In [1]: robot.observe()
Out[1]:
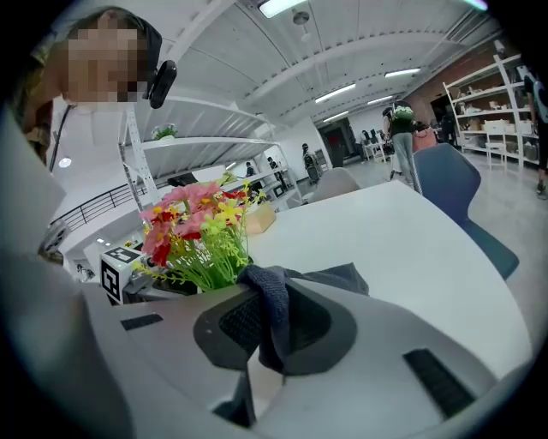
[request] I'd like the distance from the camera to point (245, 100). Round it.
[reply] ~8 ft
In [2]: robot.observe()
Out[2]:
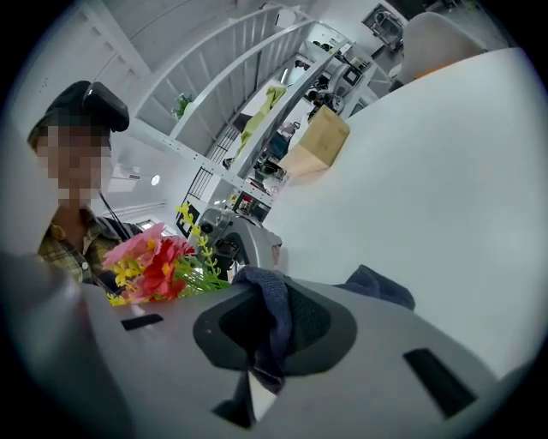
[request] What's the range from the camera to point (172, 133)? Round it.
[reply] ~2 ft
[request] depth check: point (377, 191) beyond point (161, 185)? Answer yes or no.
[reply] No
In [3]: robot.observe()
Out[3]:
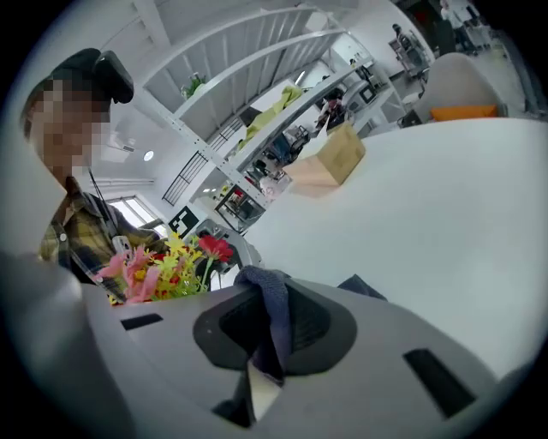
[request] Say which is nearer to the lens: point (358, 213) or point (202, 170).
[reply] Point (358, 213)
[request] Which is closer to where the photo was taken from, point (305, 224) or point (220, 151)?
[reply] Point (305, 224)
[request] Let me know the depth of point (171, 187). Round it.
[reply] ~18 ft
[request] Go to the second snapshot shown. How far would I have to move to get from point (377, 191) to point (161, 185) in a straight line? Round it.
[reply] ~25 ft
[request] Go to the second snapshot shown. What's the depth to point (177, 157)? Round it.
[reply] ~16 ft
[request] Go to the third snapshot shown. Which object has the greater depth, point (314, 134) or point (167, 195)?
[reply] Point (167, 195)
